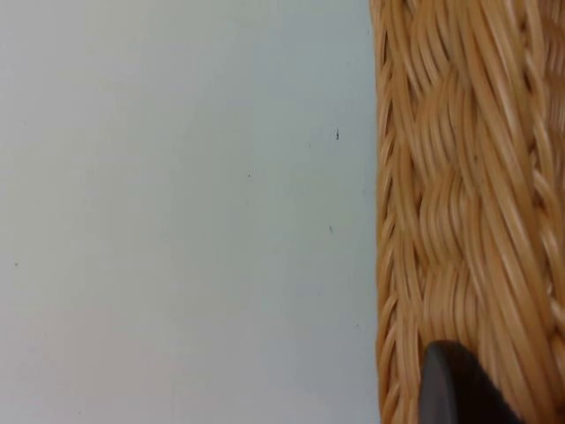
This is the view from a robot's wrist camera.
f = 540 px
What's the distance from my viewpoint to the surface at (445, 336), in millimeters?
117 millimeters
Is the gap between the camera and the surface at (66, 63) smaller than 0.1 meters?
No
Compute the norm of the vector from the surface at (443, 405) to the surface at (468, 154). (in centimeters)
5.6 centimeters
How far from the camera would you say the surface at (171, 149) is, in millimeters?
275 millimeters
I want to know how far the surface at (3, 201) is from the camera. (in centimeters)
23.2 centimeters
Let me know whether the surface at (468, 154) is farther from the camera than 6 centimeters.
Yes
